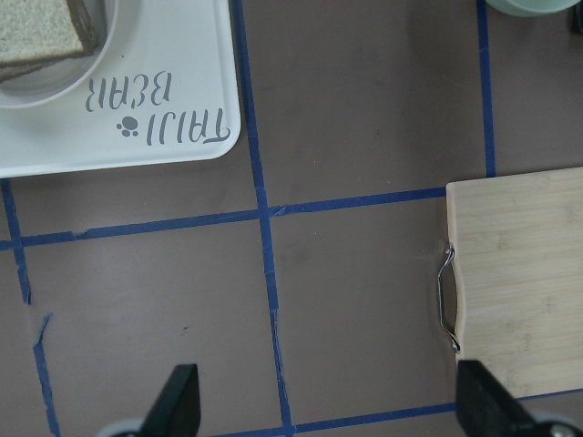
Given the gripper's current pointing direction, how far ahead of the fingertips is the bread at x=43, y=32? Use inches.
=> 8.5 in.
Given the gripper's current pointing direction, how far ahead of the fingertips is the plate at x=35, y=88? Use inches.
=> 9.9 in.
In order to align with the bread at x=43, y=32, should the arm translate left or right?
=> Left.
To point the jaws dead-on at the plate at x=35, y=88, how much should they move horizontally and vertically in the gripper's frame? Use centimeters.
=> 25.4 cm to the left; 15.2 cm up.
